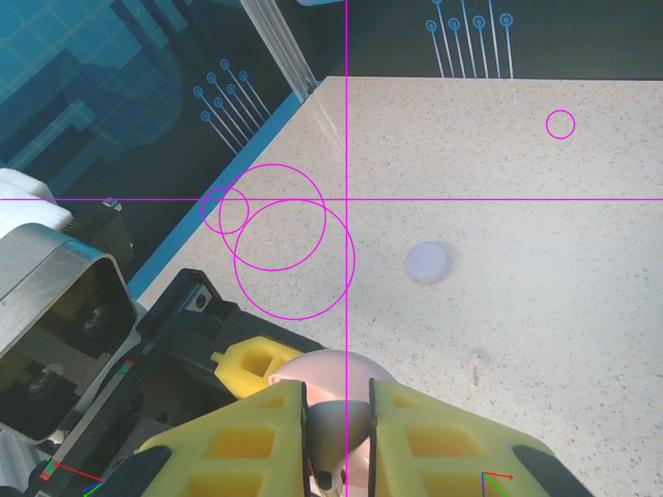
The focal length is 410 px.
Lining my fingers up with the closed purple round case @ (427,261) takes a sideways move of 10 centimetres right.
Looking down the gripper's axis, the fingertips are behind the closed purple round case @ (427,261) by 32 centimetres.
